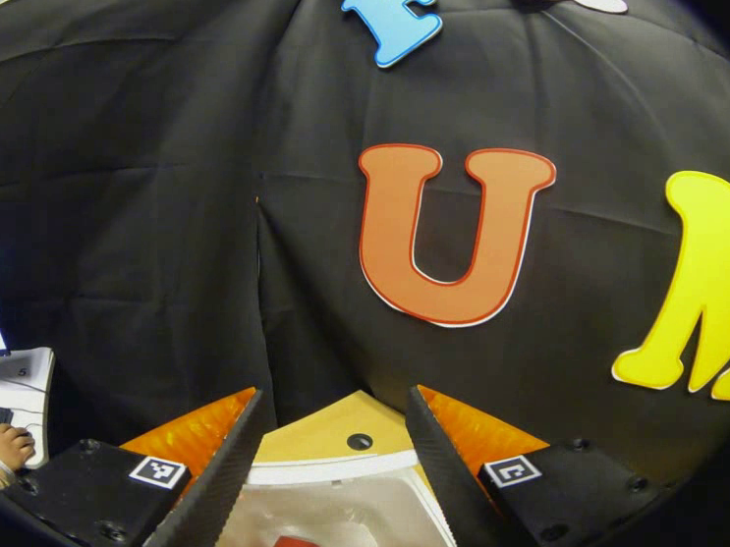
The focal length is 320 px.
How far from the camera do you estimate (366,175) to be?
1.631 ft

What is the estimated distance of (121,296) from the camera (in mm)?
567

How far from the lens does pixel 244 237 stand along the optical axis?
25.83 inches

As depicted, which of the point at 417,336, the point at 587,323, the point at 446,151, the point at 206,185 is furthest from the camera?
the point at 206,185

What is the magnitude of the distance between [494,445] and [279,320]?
0.682 meters

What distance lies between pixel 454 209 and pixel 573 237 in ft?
0.556

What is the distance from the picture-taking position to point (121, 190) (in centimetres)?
49.5

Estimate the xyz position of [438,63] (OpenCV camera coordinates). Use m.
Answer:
(0.123, -0.371, 0.378)

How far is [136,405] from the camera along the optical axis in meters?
0.657

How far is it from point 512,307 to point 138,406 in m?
0.975

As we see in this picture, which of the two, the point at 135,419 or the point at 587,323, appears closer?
the point at 587,323

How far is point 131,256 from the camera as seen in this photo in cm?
55.3

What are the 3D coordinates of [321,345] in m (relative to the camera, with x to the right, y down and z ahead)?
(-0.095, 0.182, 0.679)

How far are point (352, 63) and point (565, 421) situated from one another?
77.3cm

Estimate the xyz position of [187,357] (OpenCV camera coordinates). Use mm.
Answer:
(-448, 248, 681)

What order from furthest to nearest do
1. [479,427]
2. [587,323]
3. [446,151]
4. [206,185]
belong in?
[206,185]
[446,151]
[587,323]
[479,427]

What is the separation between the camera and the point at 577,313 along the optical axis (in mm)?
325

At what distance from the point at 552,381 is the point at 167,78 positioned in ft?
3.086

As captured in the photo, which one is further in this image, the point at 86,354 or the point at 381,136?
the point at 86,354

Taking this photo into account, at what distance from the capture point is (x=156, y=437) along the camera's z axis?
0.080 m

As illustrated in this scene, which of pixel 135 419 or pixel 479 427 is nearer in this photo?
pixel 479 427

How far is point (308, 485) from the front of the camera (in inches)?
8.55

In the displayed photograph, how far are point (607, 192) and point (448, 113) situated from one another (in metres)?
0.255
